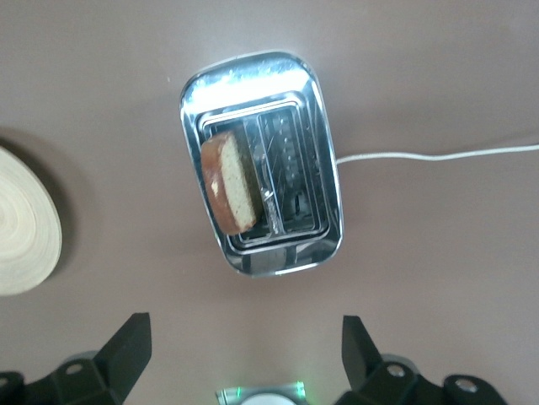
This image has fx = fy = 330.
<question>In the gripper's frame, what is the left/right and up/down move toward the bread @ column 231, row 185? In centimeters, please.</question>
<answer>2.8 centimeters left and 5.9 centimeters up</answer>
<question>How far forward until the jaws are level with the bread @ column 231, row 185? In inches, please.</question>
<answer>6.8 inches</answer>
